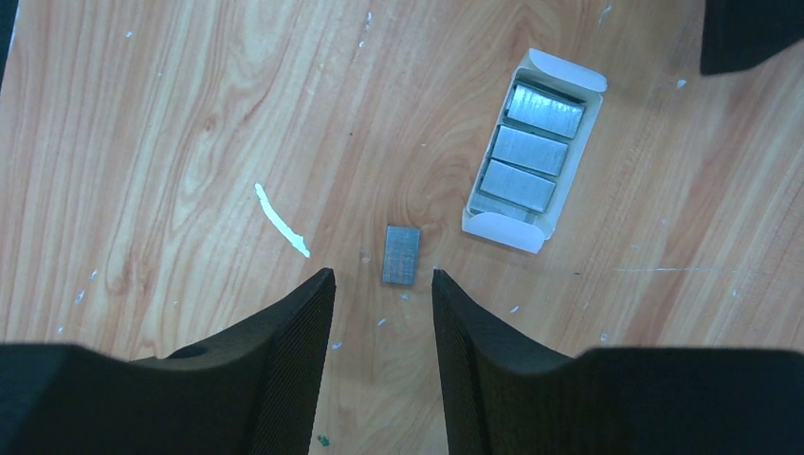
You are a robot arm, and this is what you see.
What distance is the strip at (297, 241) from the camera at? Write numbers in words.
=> Sixteen centimetres
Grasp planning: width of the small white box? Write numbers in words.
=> Three centimetres
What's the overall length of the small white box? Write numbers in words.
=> Seven centimetres
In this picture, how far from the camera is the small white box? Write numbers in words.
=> Fourteen centimetres
